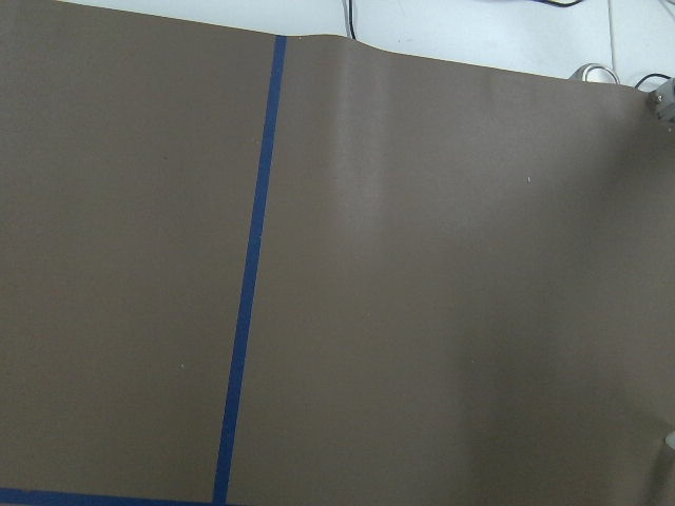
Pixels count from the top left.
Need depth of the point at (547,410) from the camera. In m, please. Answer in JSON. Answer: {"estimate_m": 0.40}
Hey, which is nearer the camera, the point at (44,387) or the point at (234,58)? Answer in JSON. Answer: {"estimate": "point at (44,387)"}
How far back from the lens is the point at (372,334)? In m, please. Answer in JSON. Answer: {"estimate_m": 0.40}
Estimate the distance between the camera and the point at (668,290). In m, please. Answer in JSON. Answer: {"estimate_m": 0.44}
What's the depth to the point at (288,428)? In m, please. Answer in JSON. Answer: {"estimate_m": 0.37}
